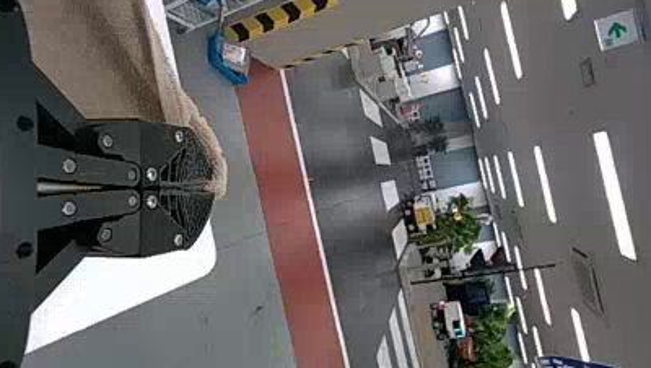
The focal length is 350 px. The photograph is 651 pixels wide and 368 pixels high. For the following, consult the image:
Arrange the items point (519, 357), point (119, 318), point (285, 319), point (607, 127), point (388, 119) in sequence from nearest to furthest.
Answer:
1. point (119, 318)
2. point (285, 319)
3. point (607, 127)
4. point (388, 119)
5. point (519, 357)

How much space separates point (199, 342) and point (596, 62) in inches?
154.16

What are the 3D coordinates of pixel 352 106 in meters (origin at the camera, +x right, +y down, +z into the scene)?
(0.442, -1.275, 5.826)

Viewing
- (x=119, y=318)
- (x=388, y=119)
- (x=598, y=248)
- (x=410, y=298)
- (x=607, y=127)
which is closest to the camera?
(x=119, y=318)

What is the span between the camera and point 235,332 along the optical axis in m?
1.850

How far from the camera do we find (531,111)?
563.3 centimetres

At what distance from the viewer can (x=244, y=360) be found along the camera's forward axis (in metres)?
1.867

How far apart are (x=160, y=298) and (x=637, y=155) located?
143.17 inches

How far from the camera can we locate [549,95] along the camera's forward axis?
4669mm

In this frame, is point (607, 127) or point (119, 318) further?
point (607, 127)

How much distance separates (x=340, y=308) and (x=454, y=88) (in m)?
11.385

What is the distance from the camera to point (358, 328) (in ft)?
12.226

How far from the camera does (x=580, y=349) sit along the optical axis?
220.83 inches

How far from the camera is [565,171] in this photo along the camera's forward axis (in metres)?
4.635

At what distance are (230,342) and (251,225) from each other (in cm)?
68.9

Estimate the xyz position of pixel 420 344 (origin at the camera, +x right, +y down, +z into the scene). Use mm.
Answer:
(1822, 3071, 6687)

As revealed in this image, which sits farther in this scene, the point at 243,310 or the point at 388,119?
the point at 388,119

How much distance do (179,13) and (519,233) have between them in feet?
29.744

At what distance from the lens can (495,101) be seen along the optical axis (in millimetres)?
8242

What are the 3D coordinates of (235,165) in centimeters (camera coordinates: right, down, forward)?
(-55.7, -11.6, 219.1)

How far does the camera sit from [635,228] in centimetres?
313.9

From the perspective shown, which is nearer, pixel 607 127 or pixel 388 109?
pixel 607 127

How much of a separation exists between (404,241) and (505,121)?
11.515ft
